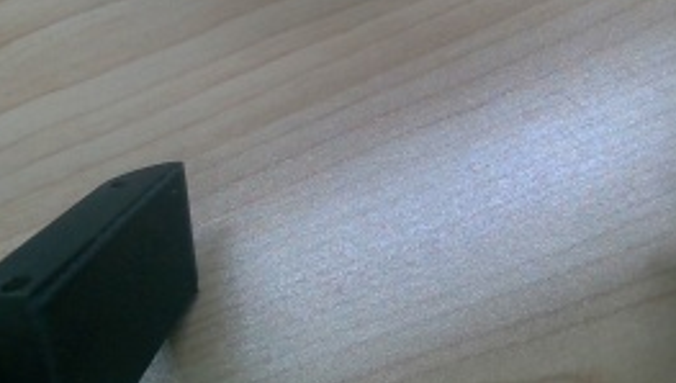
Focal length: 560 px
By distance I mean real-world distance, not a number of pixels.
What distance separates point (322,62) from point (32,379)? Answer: I get 10.6cm.
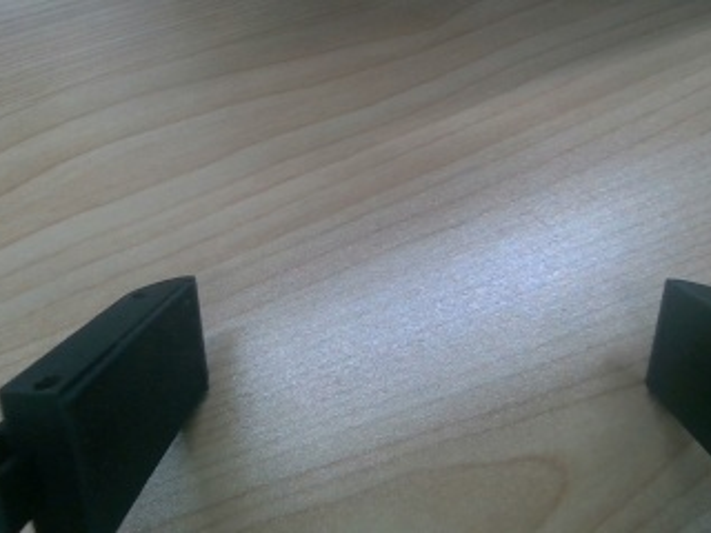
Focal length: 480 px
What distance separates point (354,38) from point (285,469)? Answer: I get 15.7cm.
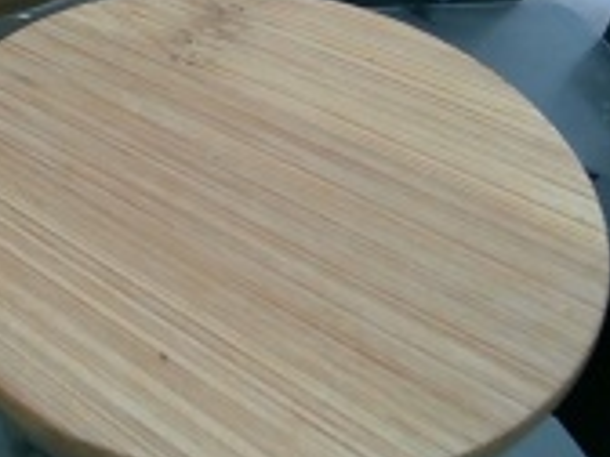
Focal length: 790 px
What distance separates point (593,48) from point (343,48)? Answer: I get 19.7cm.
